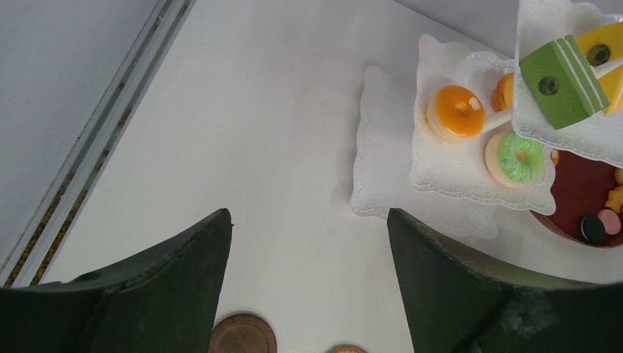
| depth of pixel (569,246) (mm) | 543 |
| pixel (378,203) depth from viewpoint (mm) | 472 |
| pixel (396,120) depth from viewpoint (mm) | 515 |
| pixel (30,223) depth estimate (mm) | 415 |
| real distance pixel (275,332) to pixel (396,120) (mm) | 364 |
